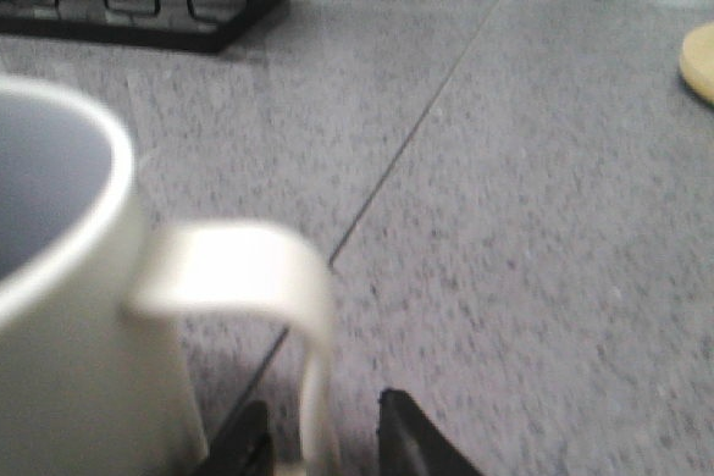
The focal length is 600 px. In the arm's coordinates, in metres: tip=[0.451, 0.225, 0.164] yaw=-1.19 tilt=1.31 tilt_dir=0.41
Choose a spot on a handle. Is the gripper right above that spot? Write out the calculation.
Handle: pixel (298, 317)
Where the gripper would land: (331, 442)
Offset right in the image ≈ 0.002 m
Offset up in the image ≈ -0.025 m (as if seen from straight overhead; perspective puts the point's pixel above the landing spot)
Image right, in the arm's axes = (cos(yaw), sin(yaw)) = (cos(-1.19), sin(-1.19)) = (0.372, -0.928)
Image up, in the arm's axes = (-sin(yaw), cos(yaw)) = (0.928, 0.372)
Move = offset right × image right + offset up × image up = 0.002 × (0.372, -0.928) + (-0.025) × (0.928, 0.372) = (-0.022, -0.011) m
New position = tip + move = (0.451, 0.225) + (-0.022, -0.011) = (0.429, 0.214) m
Length of the move = √((-0.022)² + (-0.011)²) = 0.025 m
Lined up (within 0.02 m)? 0.025 ≥ 0.02, so no
